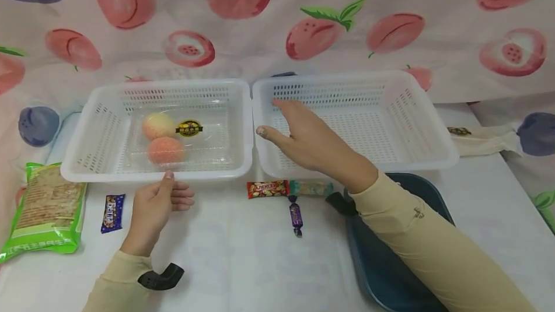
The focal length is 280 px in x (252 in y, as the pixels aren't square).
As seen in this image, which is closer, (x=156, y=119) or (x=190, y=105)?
(x=156, y=119)

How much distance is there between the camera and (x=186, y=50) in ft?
1.725

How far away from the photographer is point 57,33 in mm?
455

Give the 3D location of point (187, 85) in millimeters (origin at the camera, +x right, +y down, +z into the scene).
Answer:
(-203, -177, 608)

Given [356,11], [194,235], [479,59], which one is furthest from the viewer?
[479,59]

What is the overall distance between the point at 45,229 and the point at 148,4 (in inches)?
18.84

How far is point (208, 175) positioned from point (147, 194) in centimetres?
11.5

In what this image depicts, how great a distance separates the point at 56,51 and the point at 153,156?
0.950ft

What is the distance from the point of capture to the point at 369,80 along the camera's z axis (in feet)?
2.132

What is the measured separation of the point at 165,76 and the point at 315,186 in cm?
41.2

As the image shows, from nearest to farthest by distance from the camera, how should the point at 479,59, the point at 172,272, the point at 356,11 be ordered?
the point at 172,272, the point at 356,11, the point at 479,59

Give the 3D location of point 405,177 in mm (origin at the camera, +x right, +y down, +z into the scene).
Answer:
(219, 42, 515)

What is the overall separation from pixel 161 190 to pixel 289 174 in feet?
0.868

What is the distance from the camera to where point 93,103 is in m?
0.562

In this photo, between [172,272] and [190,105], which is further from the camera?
[190,105]

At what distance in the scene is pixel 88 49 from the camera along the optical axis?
0.479m

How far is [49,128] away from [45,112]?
4.4 cm

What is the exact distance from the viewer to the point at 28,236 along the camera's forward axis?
46.9 cm

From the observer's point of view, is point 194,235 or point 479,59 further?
point 479,59

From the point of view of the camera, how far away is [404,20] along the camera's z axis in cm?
51.2

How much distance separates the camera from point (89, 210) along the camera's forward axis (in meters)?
0.528

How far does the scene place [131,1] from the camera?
0.399 metres

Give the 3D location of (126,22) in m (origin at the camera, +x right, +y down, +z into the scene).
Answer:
(-0.251, -0.247, 0.435)
